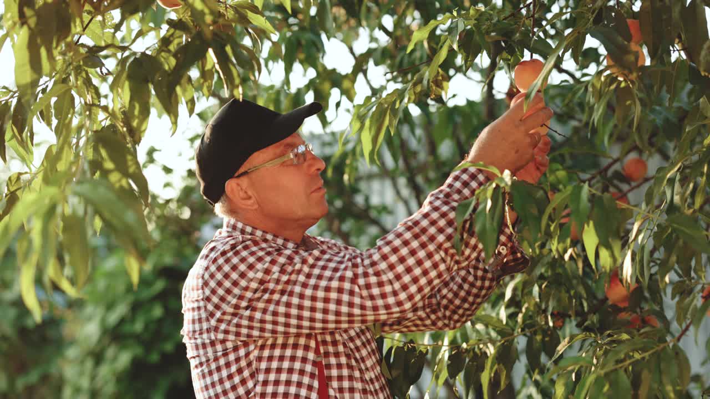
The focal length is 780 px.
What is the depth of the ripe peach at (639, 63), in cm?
119.3
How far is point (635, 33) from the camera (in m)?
1.224
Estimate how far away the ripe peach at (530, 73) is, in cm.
123.6
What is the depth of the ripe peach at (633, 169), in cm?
228.9
